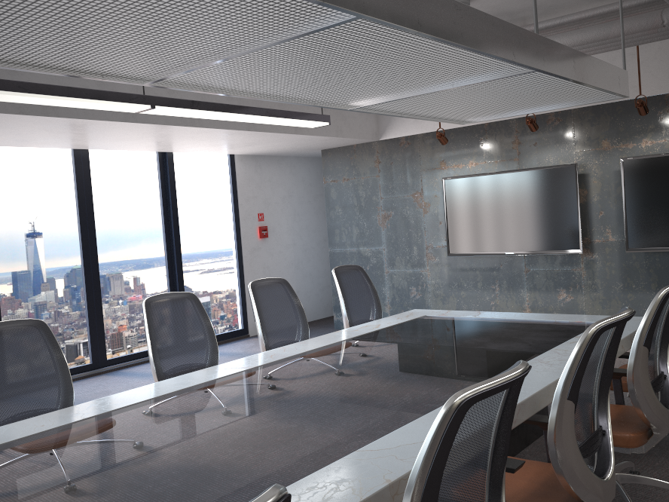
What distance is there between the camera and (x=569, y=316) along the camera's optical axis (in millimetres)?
4739

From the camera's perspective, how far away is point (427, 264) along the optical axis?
8440 mm

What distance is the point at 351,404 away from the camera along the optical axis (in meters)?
2.96

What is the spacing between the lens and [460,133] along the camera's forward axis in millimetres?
7989

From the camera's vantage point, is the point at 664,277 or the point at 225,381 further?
the point at 664,277

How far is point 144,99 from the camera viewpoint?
185 inches

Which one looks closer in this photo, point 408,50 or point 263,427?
point 263,427

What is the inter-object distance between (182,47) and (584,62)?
8.79 feet

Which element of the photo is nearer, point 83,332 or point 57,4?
point 57,4

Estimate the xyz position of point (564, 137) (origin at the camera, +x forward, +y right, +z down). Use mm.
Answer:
(7215, 2482, -1223)

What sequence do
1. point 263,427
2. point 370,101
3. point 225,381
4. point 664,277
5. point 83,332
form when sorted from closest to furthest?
point 263,427
point 225,381
point 370,101
point 664,277
point 83,332

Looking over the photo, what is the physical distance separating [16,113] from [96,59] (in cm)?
268

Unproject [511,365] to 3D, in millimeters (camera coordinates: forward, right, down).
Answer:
(3461, 910, 588)

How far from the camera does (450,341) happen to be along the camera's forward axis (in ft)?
13.7

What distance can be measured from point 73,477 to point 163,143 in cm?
555

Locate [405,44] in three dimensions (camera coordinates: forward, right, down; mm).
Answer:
(2949, 315, -916)

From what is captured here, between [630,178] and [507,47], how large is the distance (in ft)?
13.1

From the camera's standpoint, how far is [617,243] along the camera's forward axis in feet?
22.9

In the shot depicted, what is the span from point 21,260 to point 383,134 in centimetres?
457

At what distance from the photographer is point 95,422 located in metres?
2.97

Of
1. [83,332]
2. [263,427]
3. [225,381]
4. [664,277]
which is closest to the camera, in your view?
[263,427]

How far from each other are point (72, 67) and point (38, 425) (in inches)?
62.6

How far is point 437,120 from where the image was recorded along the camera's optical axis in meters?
5.42
